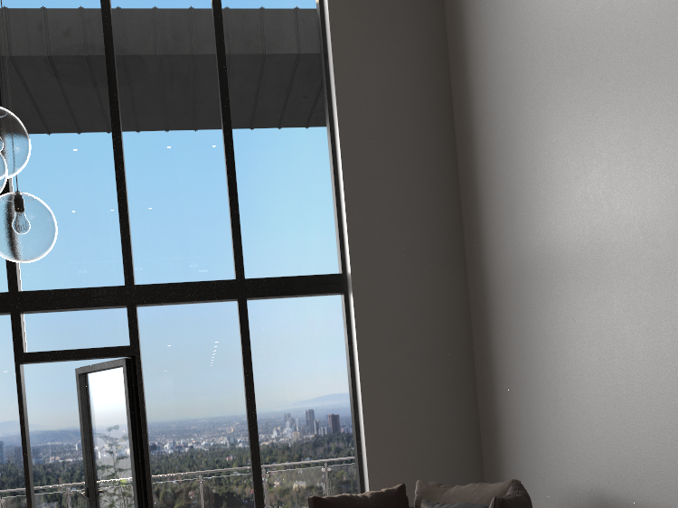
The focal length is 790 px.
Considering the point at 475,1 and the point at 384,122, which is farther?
the point at 384,122

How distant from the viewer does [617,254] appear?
14.0 feet

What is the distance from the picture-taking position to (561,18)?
4904 mm

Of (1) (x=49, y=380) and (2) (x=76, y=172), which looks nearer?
(2) (x=76, y=172)

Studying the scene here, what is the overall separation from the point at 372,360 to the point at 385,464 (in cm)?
83

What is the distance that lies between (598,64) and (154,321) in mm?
3664

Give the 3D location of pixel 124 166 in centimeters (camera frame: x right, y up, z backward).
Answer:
(-166, 66, -637)

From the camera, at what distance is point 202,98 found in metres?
6.69

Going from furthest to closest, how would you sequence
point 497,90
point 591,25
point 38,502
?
point 38,502
point 497,90
point 591,25

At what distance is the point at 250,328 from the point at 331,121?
1795 mm

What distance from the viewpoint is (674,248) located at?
148 inches

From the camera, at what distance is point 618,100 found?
168 inches

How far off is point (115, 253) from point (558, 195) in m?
3.38

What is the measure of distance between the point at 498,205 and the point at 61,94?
3470mm

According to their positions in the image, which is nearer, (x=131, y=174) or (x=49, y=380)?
(x=131, y=174)

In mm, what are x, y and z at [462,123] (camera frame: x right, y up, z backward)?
(969, 998, -6561)

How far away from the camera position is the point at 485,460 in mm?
6148

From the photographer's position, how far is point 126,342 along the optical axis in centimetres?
618

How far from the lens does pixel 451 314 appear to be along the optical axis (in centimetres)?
642

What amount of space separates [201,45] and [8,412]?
3277 mm

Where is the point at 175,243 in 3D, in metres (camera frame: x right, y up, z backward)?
(-1.30, 0.07, -6.41)

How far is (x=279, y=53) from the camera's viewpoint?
6.88m

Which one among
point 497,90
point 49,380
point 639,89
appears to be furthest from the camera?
point 49,380
